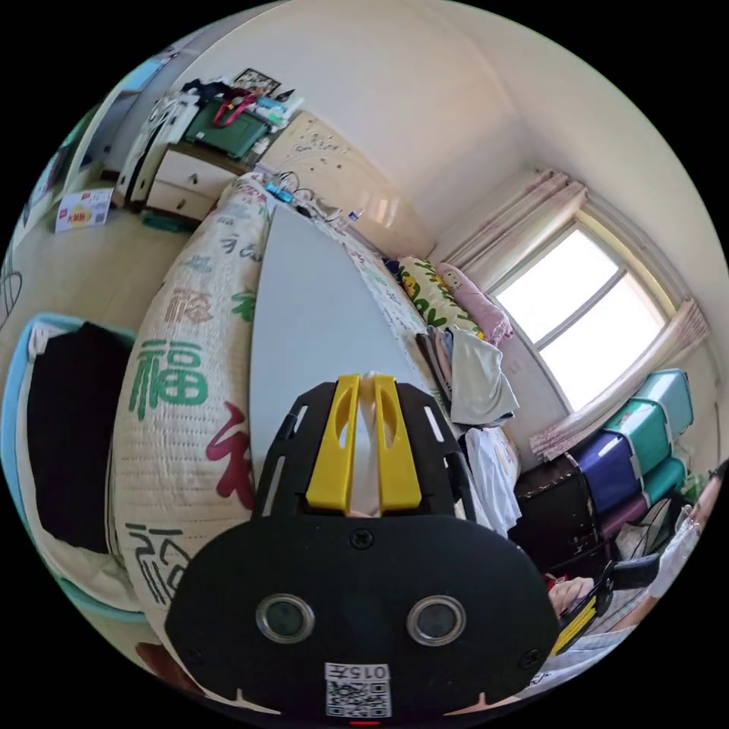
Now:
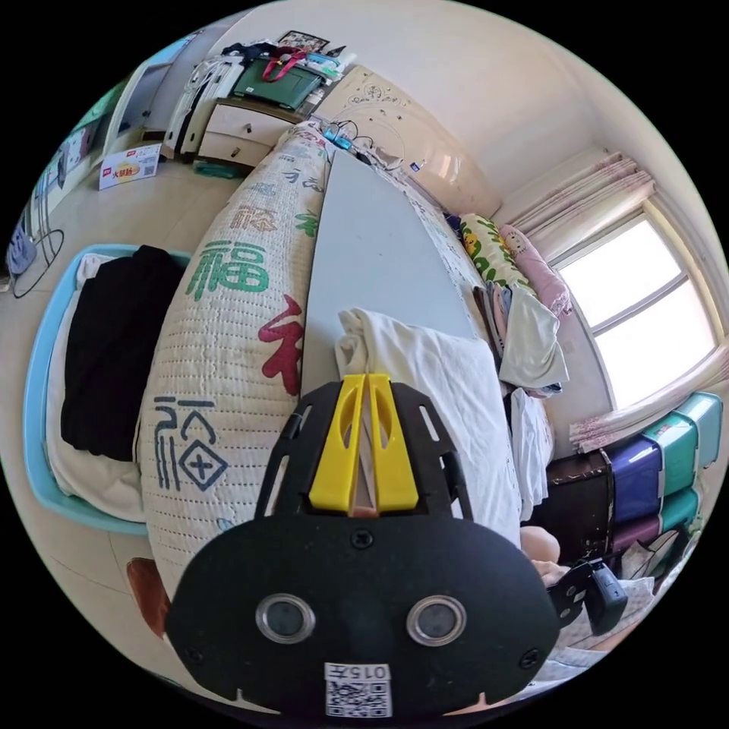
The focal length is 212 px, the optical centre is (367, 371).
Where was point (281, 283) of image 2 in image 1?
[220, 388]
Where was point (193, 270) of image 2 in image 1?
[132, 379]
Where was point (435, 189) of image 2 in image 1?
[373, 235]
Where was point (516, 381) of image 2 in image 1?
[468, 420]
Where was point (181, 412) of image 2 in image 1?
[154, 540]
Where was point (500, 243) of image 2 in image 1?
[437, 282]
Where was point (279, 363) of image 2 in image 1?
[231, 480]
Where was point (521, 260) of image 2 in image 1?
[459, 295]
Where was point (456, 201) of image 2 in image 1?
[394, 245]
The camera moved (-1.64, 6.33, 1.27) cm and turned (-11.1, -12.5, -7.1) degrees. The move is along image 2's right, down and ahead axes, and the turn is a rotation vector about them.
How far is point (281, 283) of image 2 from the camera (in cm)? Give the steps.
Match in image 1: (220, 388)
Lens distortion: too large to triangulate
Depth ≈ 23.1 cm
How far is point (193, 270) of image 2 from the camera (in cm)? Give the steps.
Match in image 1: (132, 379)
Lens distortion: too large to triangulate
Depth ≈ 18.4 cm
